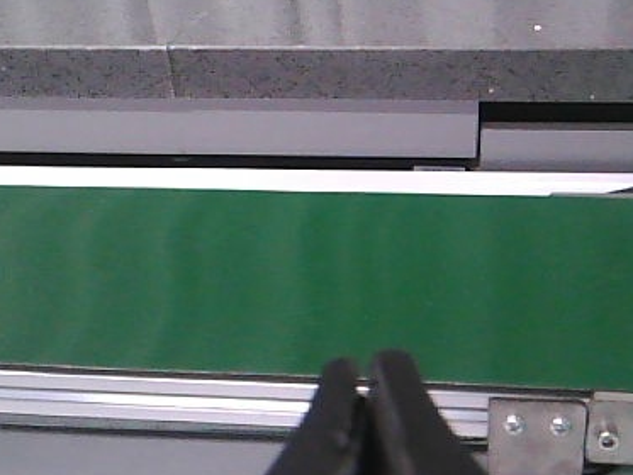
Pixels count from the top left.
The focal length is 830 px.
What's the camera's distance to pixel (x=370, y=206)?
approximately 419 mm
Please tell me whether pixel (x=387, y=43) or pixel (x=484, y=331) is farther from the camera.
pixel (x=387, y=43)
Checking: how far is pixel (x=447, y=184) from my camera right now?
approximately 599 mm
